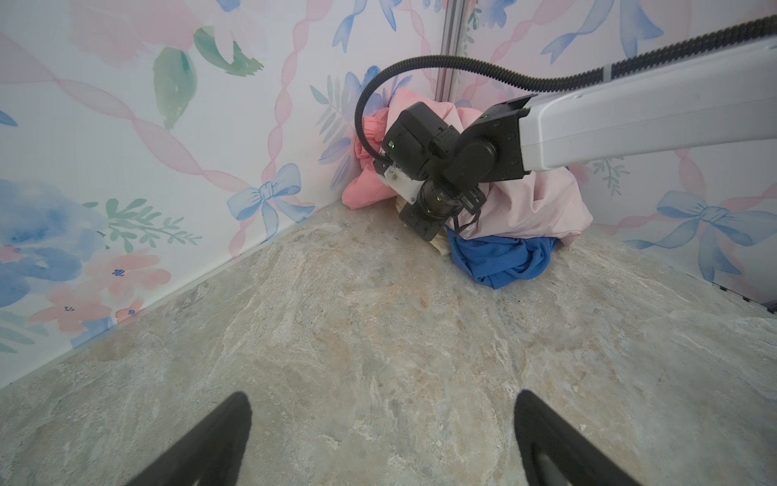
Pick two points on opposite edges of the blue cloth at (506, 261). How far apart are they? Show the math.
True size ≈ 15.2 cm
Edge pixels: (452, 257), (548, 265)
Size in the image = √((548 - 452)² + (265 - 257)²) = 96 px
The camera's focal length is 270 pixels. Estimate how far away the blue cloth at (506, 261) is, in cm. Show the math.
Distance = focal length × true size / size in the image = 270 × 15.2 / 96 = 42.8 cm
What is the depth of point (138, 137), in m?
0.341
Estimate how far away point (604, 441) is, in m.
0.311
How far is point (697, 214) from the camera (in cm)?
49.0
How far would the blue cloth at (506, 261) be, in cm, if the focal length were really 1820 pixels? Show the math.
Distance = focal length × true size / size in the image = 1820 × 15.2 / 96 = 288.2 cm
